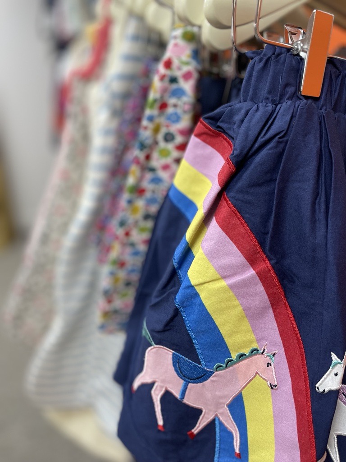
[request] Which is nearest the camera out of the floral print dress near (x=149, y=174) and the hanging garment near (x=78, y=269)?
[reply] the floral print dress
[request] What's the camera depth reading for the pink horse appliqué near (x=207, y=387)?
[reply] 45.8 centimeters
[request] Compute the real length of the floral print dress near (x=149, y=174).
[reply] 33.4 centimeters
